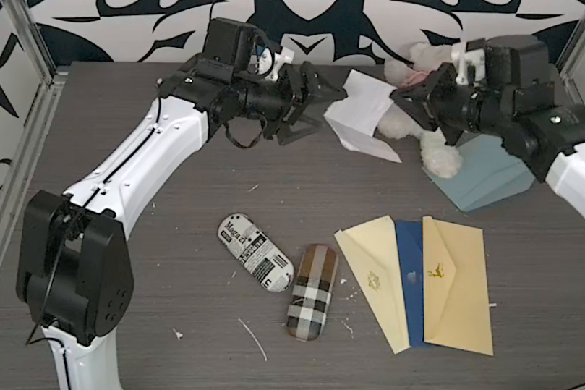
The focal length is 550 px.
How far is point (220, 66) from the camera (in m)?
0.689
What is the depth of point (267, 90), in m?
0.744
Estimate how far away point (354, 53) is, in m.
1.243
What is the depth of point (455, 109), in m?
0.683
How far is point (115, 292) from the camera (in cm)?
51.3
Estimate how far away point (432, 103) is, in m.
0.687
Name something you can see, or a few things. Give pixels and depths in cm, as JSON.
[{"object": "tan envelope gold emblem", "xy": [455, 299], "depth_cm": 88.4}, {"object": "dark blue envelope", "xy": [410, 234], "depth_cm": 95.7}, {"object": "brown plaid glasses case", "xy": [309, 300], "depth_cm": 86.1}, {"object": "cream envelope", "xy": [370, 249], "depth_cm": 94.7}, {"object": "white black patterned glasses case", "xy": [246, 242], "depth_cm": 92.3}]
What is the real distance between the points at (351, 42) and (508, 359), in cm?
69.1
